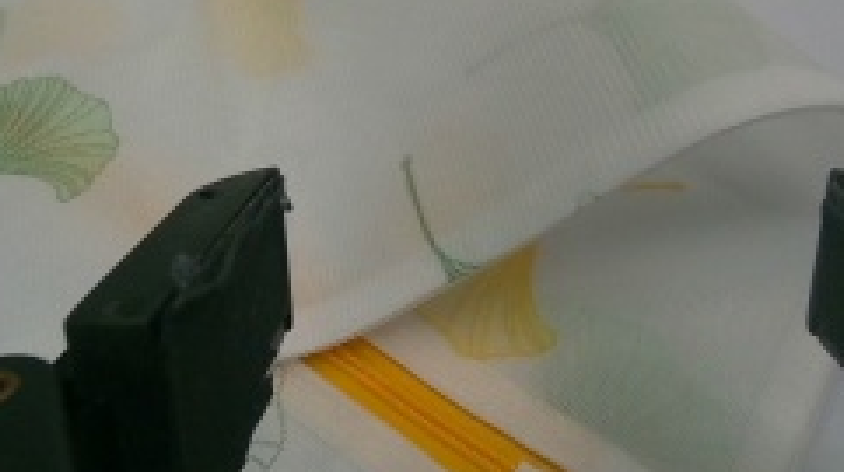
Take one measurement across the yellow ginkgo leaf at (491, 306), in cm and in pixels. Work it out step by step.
Real size ≈ 1.9 cm
Opposite edges: (474, 274), (517, 354)
Size in pixels = √((517 - 474)² + (354 - 274)²) = 91 px
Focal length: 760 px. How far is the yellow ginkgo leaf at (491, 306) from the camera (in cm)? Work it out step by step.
Depth = focal length × real size / size in pixels = 760 × 1.9 / 91 = 15.9 cm
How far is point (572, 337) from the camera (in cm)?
14.8
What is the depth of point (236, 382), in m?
0.078
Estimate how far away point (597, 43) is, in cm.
15.0
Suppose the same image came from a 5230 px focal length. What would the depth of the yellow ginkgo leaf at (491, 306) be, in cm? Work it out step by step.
Depth = focal length × real size / size in pixels = 5230 × 1.9 / 91 = 109.2 cm
